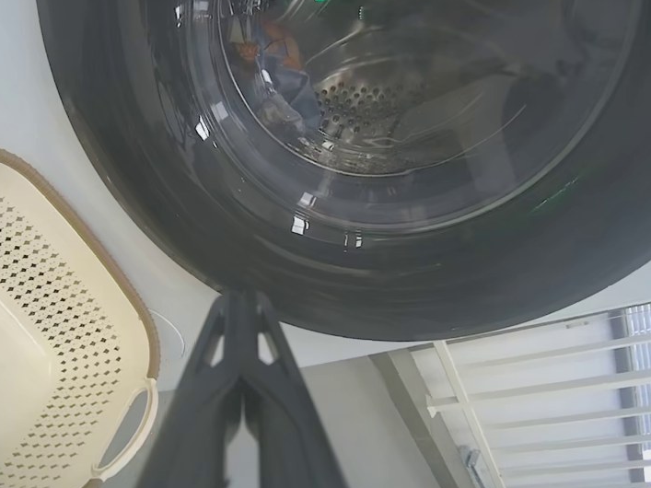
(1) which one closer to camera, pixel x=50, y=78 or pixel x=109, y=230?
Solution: Pixel x=50, y=78, by the look of it.
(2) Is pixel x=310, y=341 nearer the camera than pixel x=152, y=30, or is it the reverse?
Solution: Should be pixel x=152, y=30.
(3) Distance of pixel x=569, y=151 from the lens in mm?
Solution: It's roughly 336 millimetres from the lens.
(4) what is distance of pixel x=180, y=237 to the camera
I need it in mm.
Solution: I'd say 366 millimetres.
